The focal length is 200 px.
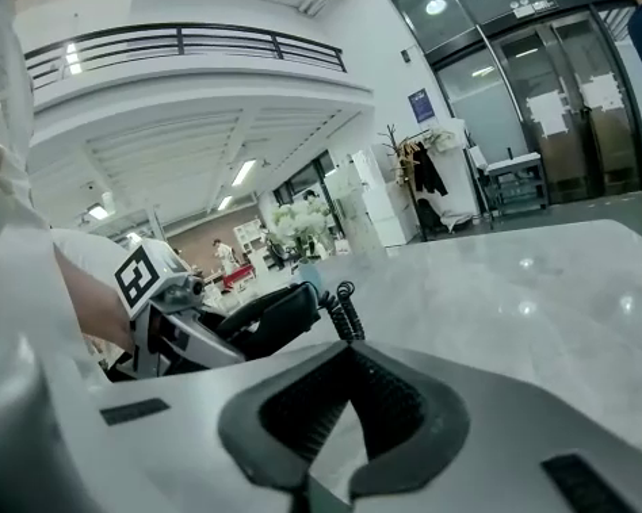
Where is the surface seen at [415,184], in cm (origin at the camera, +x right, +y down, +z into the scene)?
(126.7, -97.2, 247.2)

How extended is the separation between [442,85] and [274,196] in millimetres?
3640

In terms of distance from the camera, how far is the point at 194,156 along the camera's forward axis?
2.599 meters

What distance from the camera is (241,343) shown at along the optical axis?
213mm

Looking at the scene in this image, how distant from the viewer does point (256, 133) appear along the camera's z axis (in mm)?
2720

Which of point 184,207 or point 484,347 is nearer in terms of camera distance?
point 484,347

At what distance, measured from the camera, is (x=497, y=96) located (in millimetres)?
1520

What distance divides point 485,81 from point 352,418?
340.5 centimetres

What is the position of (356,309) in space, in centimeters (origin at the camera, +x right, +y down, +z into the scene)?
(7.4, 11.2, 42.3)

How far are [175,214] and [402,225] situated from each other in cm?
417.5

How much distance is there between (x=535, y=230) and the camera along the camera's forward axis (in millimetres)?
336

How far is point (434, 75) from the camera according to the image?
73.34 inches

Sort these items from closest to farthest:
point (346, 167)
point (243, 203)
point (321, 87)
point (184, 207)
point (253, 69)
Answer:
point (253, 69) < point (321, 87) < point (346, 167) < point (184, 207) < point (243, 203)

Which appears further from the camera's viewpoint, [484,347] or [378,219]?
[378,219]

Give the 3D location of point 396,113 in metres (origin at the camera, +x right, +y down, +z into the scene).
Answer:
(1.012, -2.032, 2.341)

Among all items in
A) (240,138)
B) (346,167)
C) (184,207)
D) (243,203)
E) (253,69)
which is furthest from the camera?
(243,203)

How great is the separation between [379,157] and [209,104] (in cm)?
222.2

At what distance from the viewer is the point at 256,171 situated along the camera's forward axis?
3.761 meters

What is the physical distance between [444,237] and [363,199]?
1303 mm

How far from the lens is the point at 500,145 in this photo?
1772 millimetres

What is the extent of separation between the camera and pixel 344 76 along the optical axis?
218.2 cm

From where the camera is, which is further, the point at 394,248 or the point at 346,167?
the point at 346,167

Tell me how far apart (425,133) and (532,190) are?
5.404 feet
